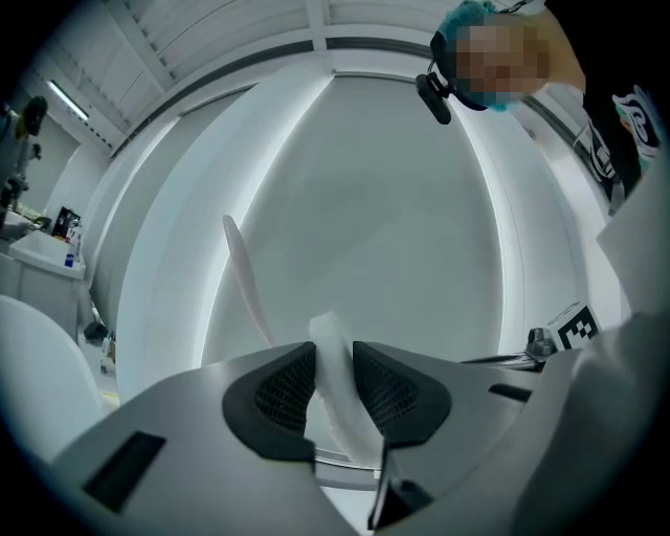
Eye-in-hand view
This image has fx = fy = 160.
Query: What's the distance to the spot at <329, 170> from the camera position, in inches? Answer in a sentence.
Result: The spot at <329, 170> lies at roughly 17.6 in from the camera.
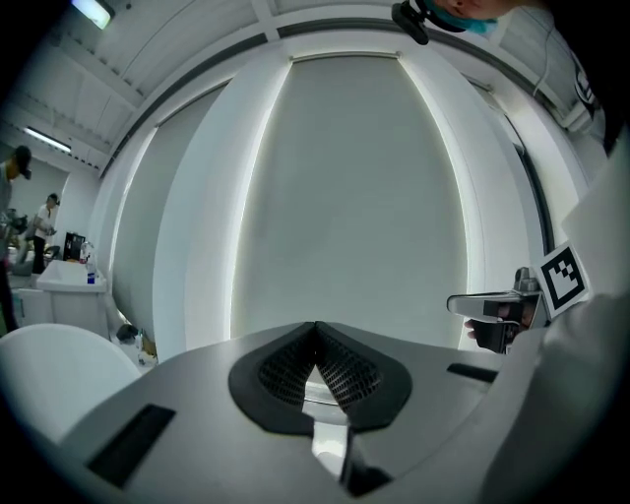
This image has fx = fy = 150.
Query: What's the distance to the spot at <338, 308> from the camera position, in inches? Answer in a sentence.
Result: The spot at <338, 308> lies at roughly 16.7 in from the camera.
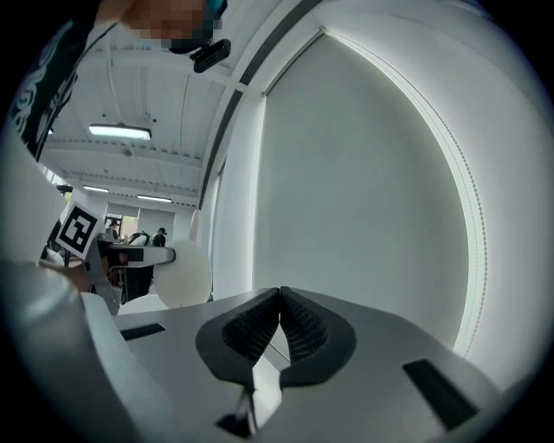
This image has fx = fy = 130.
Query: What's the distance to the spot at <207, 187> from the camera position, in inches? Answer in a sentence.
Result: The spot at <207, 187> lies at roughly 106.3 in from the camera.
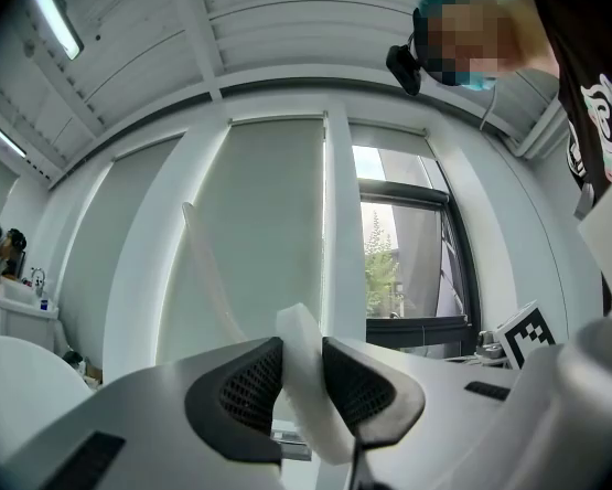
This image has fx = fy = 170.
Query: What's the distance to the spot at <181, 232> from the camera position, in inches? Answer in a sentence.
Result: The spot at <181, 232> lies at roughly 32.5 in from the camera.
